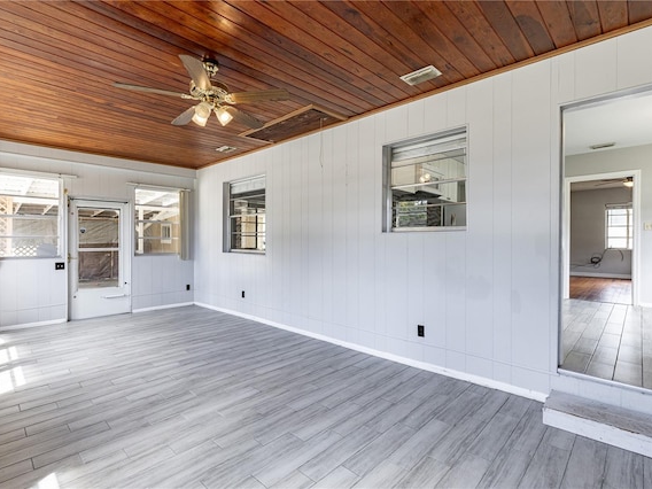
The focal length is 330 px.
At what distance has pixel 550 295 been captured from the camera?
2.63 metres

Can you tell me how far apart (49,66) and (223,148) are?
264cm

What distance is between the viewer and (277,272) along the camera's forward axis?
507 cm

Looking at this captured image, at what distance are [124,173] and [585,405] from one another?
7097mm

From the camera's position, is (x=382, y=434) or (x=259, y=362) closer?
(x=382, y=434)

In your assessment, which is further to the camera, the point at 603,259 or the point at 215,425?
the point at 603,259

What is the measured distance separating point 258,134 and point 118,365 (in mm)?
3313

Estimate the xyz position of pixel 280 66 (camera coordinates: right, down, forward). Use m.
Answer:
(-0.39, -1.54, 2.81)

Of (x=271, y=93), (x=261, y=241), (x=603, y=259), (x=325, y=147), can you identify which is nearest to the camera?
(x=271, y=93)

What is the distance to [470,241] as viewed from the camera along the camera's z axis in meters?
3.07

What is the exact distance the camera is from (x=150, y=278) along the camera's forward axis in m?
6.28

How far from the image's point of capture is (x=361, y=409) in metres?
2.58

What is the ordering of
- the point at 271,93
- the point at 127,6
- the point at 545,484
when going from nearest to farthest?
the point at 545,484 → the point at 127,6 → the point at 271,93

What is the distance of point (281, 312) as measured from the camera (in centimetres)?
498

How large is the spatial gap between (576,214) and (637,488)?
32.8 ft

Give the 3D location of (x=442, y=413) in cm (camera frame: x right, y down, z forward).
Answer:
(90, 131, 251)

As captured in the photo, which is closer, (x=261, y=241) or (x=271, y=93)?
(x=271, y=93)

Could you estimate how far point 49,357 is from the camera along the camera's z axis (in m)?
3.71

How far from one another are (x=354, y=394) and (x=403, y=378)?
61cm

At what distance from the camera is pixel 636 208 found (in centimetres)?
519

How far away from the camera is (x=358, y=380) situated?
10.2ft

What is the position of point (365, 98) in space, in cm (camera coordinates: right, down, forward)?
(42, -156, 347)

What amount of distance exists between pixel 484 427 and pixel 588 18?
290 cm
